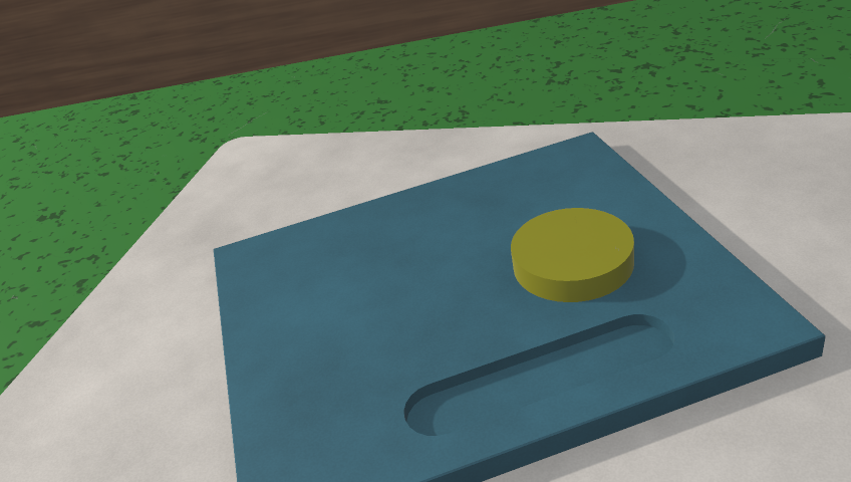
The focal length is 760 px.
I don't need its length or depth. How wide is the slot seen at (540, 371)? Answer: 2.3cm.
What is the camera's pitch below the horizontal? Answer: 35°.
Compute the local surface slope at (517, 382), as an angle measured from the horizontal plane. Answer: 0°.
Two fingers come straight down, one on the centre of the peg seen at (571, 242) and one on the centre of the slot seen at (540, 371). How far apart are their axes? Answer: 6.0cm.
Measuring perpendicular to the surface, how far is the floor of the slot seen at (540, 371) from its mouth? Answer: 0.5cm.
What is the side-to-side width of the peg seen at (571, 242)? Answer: 4.7cm.
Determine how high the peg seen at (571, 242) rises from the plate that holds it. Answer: 1.0cm.
